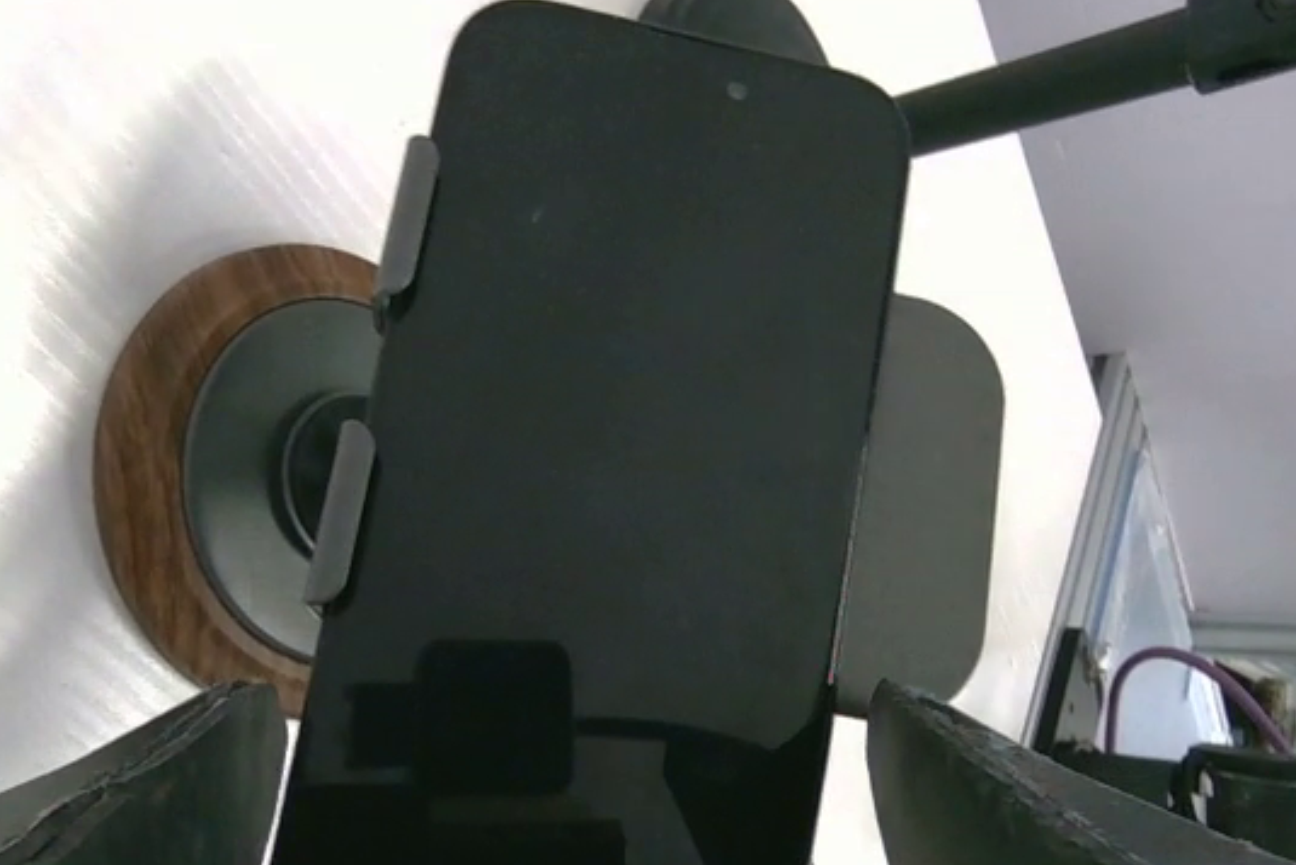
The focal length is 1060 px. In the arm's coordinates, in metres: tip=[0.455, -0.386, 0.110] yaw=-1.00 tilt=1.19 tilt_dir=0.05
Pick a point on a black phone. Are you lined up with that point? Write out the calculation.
Black phone: at (606, 519)
Spot straight below the gripper: (570, 708)
Error right in the image ≈ 0.000 m
Error up in the image ≈ 0.026 m
Image right, in the arm's axes = (cos(yaw), sin(yaw)) = (cos(-1.00), sin(-1.00)) = (0.540, -0.841)
Image up, in the arm's axes = (-sin(yaw), cos(yaw)) = (0.841, 0.540)
Move = error right · image right + error up · image up = 0.000 · (0.540, -0.841) + 0.026 · (0.841, 0.540) = (0.022, 0.014) m
Target = tip + move = (0.455, -0.386) + (0.022, 0.014) = (0.477, -0.372) m
Distance to move = √(0.022² + 0.014²) = 0.026 m
Lined up (within 0.02 m)? 0.026 ≥ 0.02, so no
